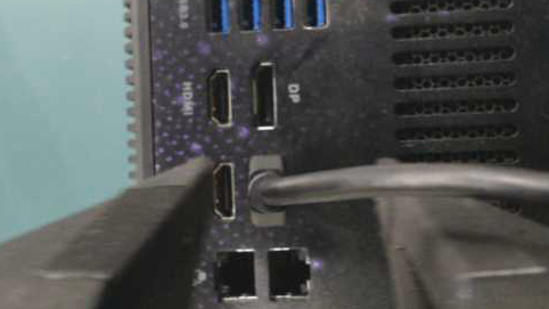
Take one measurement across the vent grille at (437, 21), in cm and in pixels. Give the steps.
Actual span ~ 2.8 cm
Edges: (394, 23), (513, 18)
Span in the image = sqrt((513 - 394)**2 + (23 - 18)**2) = 119 px
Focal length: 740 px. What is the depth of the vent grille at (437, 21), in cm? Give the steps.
Depth = focal length * actual span / span in the image = 740 * 2.8 / 119 = 17.4 cm
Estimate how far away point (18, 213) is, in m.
0.382
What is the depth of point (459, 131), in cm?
18.0
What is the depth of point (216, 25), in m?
0.189
